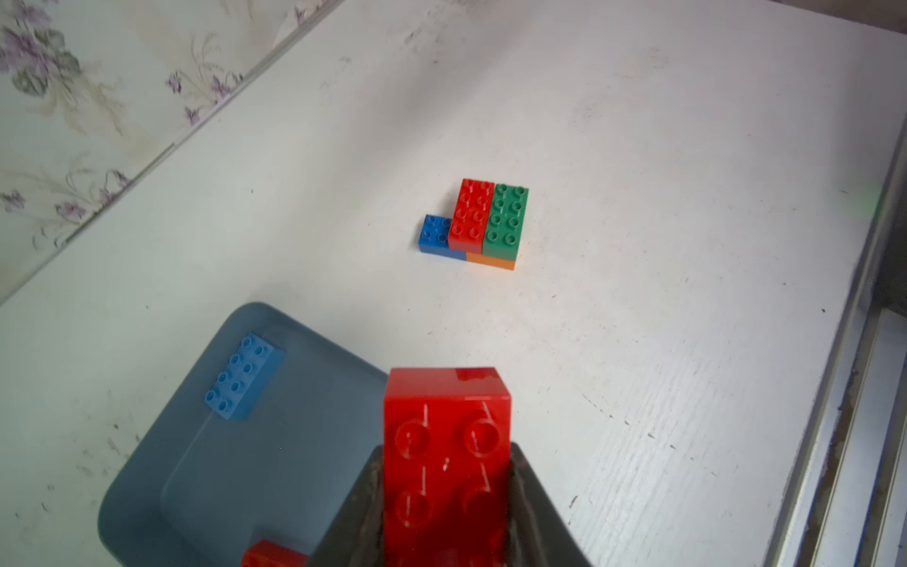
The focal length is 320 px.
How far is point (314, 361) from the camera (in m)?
0.30
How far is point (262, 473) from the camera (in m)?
0.27
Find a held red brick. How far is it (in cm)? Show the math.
Pixel: (445, 432)
Opposite edges: (383, 467), (509, 467)
Size in the image = 509 - 383 = 126 px
Real size: about 3.2 cm
Depth = focal length * real size / size in the image = 320 * 3.2 / 126 = 8.1 cm
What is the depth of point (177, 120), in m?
0.45
